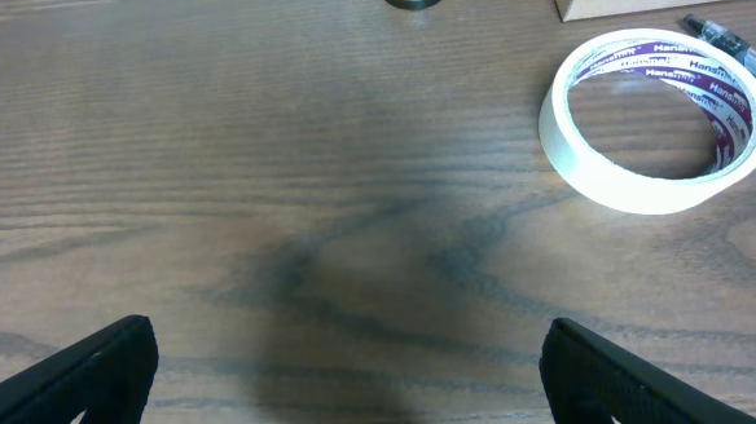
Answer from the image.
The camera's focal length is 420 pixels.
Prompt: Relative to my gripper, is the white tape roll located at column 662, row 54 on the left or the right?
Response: right

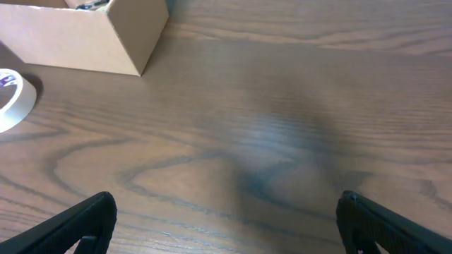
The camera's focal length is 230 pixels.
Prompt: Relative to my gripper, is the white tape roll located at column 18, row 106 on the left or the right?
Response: left

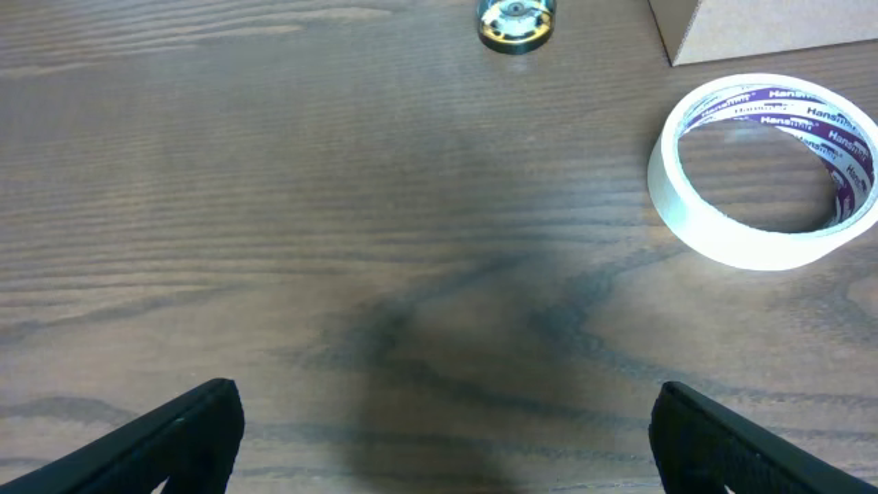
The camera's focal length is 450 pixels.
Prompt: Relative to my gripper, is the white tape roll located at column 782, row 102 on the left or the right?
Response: right

